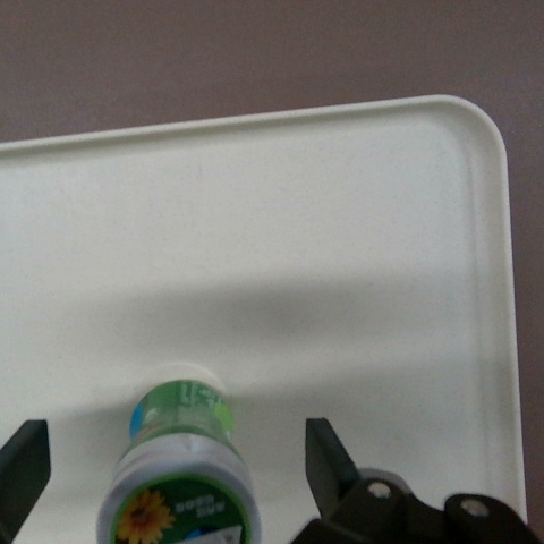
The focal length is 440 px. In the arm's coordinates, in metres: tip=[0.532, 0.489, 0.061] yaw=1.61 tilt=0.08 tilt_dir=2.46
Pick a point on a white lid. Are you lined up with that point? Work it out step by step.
White lid: at (180, 477)
Going straight down, the gripper lands at: (179, 422)
Error right in the picture ≈ 0.001 m
Error up in the picture ≈ -0.011 m
Picture right, in the arm's axes = (cos(yaw), sin(yaw)) = (cos(1.61), sin(1.61)) = (-0.039, 0.999)
Picture up, in the arm's axes = (-sin(yaw), cos(yaw)) = (-0.999, -0.039)
Move = error right * picture right + error up * picture up = 0.001 * (-0.039, 0.999) + (-0.011) * (-0.999, -0.039) = (0.011, 0.001) m
Target = tip + move = (0.532, 0.489) + (0.011, 0.001) = (0.543, 0.490) m
Distance to move = sqrt(0.011^2 + 0.001^2) = 0.011 m
Lined up (within 0.02 m)? 0.011 < 0.02, so yes
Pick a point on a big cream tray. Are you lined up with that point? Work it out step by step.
Big cream tray: at (383, 227)
Going straight down, the gripper lands at: (179, 422)
Error right in the picture ≈ 0.106 m
Error up in the picture ≈ 0.069 m
Picture right, in the arm's axes = (cos(yaw), sin(yaw)) = (cos(1.61), sin(1.61)) = (-0.039, 0.999)
Picture up, in the arm's axes = (-sin(yaw), cos(yaw)) = (-0.999, -0.039)
Move = error right * picture right + error up * picture up = 0.106 * (-0.039, 0.999) + 0.069 * (-0.999, -0.039) = (-0.073, 0.103) m
Target = tip + move = (0.532, 0.489) + (-0.073, 0.103) = (0.459, 0.592) m
Distance to move = sqrt((-0.073)^2 + 0.103^2) = 0.126 m
Lined up (within 0.02 m)? 0.126 >= 0.02, so no
